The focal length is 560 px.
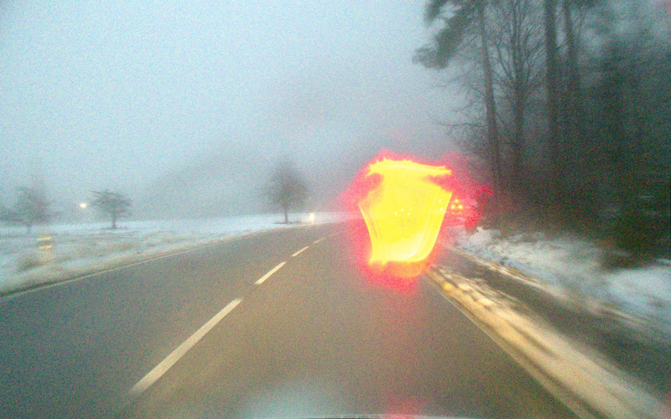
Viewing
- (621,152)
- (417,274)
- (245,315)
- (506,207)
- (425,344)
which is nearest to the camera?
(425,344)

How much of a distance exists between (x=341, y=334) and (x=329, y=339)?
222 millimetres

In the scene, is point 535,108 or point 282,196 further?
point 282,196

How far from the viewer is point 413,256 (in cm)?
1832

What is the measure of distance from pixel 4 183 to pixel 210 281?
4476mm

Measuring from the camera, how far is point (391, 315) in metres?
8.03

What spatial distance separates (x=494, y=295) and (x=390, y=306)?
1847 mm

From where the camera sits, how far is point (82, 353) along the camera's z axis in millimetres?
5599

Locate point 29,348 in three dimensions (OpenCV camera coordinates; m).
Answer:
(-3.16, 1.38, 5.72)

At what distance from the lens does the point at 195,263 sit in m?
13.9

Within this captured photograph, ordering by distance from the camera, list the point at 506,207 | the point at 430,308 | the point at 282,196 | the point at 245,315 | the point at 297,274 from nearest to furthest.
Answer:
the point at 245,315, the point at 430,308, the point at 297,274, the point at 506,207, the point at 282,196

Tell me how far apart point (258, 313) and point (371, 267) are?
688 centimetres

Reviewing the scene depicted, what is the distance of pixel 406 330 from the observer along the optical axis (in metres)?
7.14

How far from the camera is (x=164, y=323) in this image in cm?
705

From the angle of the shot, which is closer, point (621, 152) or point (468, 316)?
point (468, 316)

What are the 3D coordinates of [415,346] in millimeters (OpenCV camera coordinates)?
(832, 1496, 6281)

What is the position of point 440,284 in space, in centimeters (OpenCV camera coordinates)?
(209, 155, 1180)

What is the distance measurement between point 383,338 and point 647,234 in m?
8.24

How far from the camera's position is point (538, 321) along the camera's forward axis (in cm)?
735

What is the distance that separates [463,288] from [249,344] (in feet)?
17.7

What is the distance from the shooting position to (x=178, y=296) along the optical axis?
360 inches

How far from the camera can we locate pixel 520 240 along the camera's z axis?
70.9ft

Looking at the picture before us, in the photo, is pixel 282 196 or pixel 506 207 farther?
pixel 282 196
